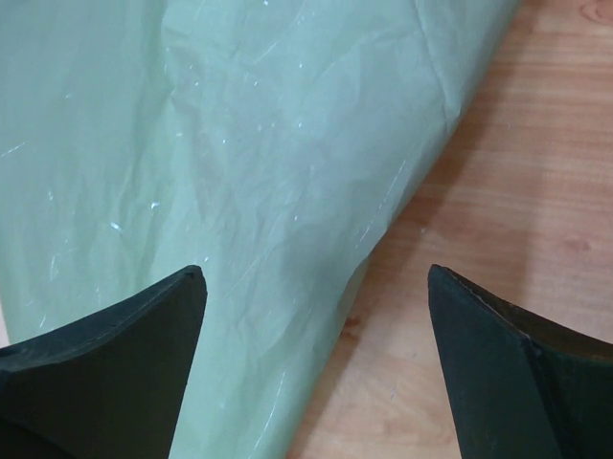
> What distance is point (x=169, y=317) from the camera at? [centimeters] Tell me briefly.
Point (x=169, y=317) sits 11.5 cm from the camera.
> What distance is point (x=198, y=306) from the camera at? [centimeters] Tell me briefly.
Point (x=198, y=306) sits 14.3 cm from the camera.
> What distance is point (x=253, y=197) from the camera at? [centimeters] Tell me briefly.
Point (x=253, y=197) sits 18.8 cm from the camera.
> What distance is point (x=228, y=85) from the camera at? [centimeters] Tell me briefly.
Point (x=228, y=85) sits 18.2 cm from the camera.
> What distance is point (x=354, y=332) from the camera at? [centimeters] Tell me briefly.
Point (x=354, y=332) sits 20.4 cm from the camera.
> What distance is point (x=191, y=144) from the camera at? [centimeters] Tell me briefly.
Point (x=191, y=144) sits 19.4 cm from the camera.
